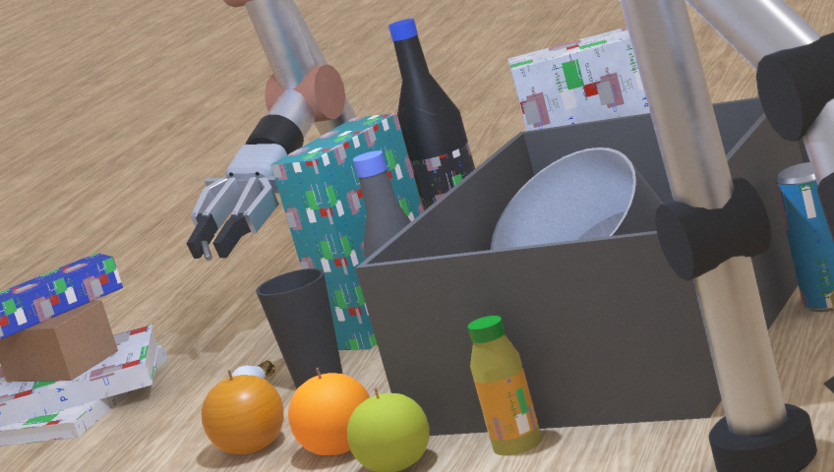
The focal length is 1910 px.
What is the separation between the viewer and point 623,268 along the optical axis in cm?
160.9

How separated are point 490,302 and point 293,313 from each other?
0.31m

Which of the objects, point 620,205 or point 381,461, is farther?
point 620,205

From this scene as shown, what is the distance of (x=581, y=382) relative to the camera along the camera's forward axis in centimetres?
166.6

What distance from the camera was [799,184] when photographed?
175.1 cm

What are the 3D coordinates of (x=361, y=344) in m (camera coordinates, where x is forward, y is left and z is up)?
(2.041, 0.060, -0.116)

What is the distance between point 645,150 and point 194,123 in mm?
1710

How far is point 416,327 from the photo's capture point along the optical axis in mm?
1719

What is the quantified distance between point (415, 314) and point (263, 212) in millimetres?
390

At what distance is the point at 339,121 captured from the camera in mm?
2242

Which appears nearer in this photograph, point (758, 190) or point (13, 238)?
point (758, 190)

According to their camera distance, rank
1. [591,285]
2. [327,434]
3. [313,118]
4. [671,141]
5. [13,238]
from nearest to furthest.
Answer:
1. [671,141]
2. [591,285]
3. [327,434]
4. [313,118]
5. [13,238]

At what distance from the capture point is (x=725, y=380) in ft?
4.84

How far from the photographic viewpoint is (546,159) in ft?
6.72

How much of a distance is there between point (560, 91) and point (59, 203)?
50.41 inches

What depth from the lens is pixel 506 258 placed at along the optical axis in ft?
5.42

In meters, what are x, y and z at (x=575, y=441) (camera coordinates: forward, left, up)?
(1.654, -0.138, -0.178)
